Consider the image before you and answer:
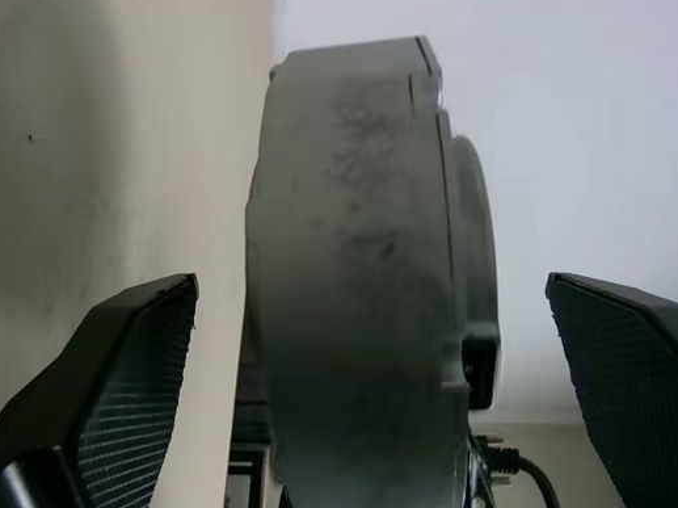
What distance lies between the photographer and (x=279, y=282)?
0.255 feet

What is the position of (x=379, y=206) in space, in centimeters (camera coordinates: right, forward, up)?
(0.6, 7.9, 0.7)

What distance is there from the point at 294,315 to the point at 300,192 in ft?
0.063

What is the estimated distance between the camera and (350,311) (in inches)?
3.04

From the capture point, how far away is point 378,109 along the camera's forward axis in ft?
0.289

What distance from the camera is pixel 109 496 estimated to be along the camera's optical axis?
0.064 m

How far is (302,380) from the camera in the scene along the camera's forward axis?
0.261ft

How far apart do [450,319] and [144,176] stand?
17.8cm

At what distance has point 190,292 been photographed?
0.324 feet

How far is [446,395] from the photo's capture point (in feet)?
0.260

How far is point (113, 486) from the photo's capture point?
2.56 inches

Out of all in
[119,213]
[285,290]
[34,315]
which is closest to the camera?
[285,290]

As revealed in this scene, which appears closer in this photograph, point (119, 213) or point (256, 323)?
point (256, 323)

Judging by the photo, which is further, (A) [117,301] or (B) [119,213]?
(B) [119,213]

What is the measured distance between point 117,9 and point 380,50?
12.7 centimetres

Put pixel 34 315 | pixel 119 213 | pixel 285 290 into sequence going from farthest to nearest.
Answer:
pixel 119 213 → pixel 34 315 → pixel 285 290

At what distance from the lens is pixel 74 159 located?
15.9 centimetres

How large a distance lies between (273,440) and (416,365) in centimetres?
2.7

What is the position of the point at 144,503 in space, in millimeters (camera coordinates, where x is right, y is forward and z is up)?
(-29, 75, -37)

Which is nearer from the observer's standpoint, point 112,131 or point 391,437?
point 391,437

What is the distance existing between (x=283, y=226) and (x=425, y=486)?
0.051 meters

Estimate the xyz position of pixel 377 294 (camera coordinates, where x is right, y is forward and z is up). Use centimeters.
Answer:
(0.6, 7.7, -0.6)
